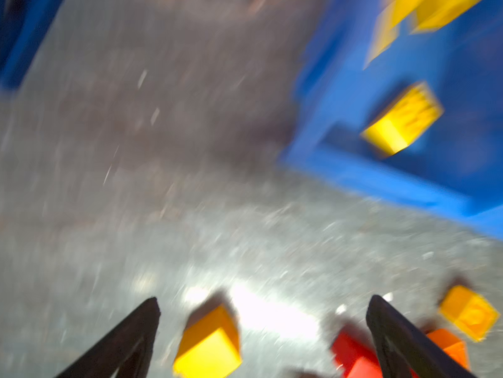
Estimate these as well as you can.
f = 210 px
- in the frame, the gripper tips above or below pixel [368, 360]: above
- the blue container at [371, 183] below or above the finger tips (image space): above
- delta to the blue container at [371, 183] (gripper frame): 7.5 centimeters to the right; 2.6 centimeters up; 6.8 centimeters forward
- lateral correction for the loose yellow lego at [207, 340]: left
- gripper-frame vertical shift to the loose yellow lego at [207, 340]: 7.5 centimeters down
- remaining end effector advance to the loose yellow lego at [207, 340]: 3.1 centimeters
